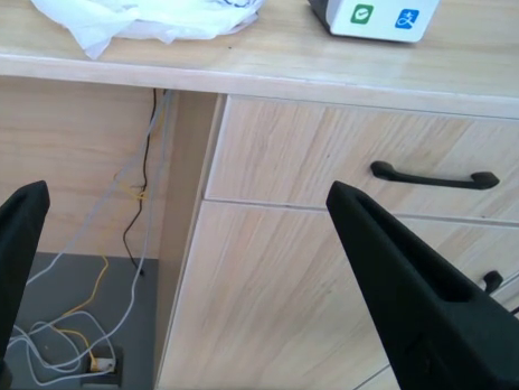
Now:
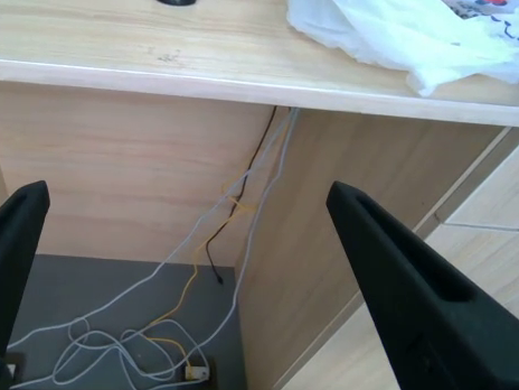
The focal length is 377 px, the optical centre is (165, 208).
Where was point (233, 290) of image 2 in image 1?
[152, 282]
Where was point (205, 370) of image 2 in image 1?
[111, 361]
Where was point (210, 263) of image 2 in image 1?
[129, 255]
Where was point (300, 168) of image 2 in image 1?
[175, 154]
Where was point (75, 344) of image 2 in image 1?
out of view
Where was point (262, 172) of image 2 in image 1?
[159, 160]
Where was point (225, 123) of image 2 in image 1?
[111, 110]
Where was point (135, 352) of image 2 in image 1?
[43, 344]
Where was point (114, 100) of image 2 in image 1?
out of view
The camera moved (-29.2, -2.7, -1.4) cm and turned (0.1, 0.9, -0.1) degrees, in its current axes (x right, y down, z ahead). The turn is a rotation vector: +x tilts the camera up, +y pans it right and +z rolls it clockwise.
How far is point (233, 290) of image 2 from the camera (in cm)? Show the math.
In image 1: (152, 282)
Lens distortion: small
Corrected for the turn = (152, 282) rotated by (-0.1, -0.9, 0.1) degrees = (146, 283)
Parallax in x = 146 - 233 = -87 px
Pixels from centre = 146 - 165 = -19 px
Depth = (focal length * move right - pixels from centre * move ahead) / parallax = (377 * (-29.2) - (-19) * (-1.4)) / (-87) = (-11008.4 - 26.6) / (-87) = -11035 / (-87) = 126.8 cm
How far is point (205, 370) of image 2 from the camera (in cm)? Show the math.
In image 1: (111, 361)
Lens distortion: small
Corrected for the turn = (111, 361) rotated by (-0.1, -0.9, 0.1) degrees = (105, 362)
Parallax in x = 105 - 205 = -100 px
Pixels from centre = 105 - 165 = -60 px
Depth = (focal length * move right - pixels from centre * move ahead) / parallax = (377 * (-29.2) - (-60) * (-1.4)) / (-100) = (-11008.4 - 84) / (-100) = -11092.4 / (-100) = 110.9 cm
